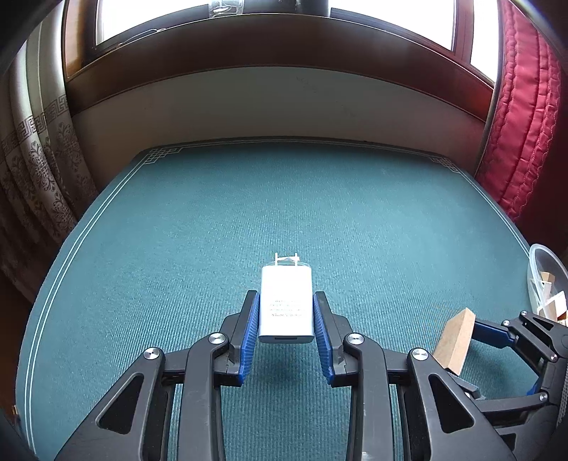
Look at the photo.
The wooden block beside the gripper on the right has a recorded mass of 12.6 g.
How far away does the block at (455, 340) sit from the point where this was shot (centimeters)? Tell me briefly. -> About 10.3 cm.
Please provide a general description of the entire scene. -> Black robotic grippers are working over a surface covered in teal ribbed material, with one holding a white item between blue-lined fingers and another at the right near a wooden block. A clear container with pale wooden pieces stands at the right edge. Behind the surface are a curved wooden frame, bright windows, a patterned curtain and red quilted fabric.
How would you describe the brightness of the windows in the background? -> The windows are very bright and appear washed out to white.
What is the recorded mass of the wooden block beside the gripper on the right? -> The recorded mass of the wooden block is 12.6 g.
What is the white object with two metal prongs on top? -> It is a plug-in power adapter.
